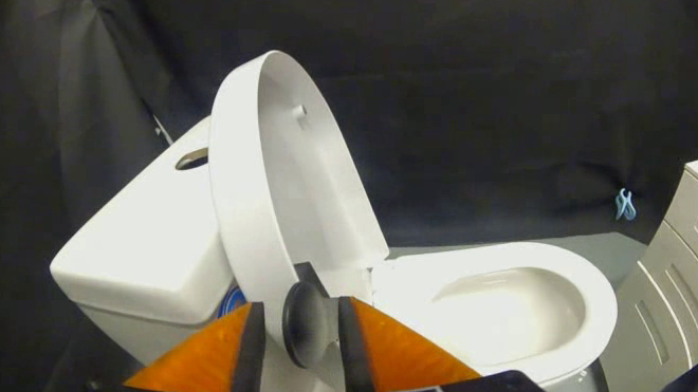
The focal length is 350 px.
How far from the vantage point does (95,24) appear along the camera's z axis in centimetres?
68.6

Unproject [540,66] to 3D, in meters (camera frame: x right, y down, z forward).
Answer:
(0.589, -0.418, 0.847)

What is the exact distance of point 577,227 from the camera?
1.21 metres

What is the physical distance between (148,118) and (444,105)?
0.91 metres

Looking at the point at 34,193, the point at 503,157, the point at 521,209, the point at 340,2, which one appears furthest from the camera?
the point at 521,209

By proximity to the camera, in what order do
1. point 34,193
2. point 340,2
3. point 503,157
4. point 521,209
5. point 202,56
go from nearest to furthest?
1. point 34,193
2. point 340,2
3. point 202,56
4. point 503,157
5. point 521,209

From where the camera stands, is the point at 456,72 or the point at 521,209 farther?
the point at 521,209

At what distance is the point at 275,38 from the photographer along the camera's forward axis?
839mm

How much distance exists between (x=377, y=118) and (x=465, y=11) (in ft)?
1.47

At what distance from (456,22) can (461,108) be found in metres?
0.29

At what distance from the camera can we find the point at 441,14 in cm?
77.8

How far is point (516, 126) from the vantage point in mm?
977

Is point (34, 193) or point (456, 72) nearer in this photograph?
point (34, 193)

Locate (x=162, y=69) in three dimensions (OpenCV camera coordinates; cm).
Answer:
(-57.0, -45.0, 89.3)

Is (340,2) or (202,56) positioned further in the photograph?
(202,56)

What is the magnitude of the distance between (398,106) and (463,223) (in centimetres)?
58.1

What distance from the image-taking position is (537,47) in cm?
81.1

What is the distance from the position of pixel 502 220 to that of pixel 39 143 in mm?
1508

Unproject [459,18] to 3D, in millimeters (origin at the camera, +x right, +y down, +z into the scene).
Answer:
(318, -531, 783)

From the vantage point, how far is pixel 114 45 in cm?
76.7

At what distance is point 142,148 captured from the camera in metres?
0.92

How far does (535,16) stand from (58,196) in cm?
141.5

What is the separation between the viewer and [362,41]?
84.1cm
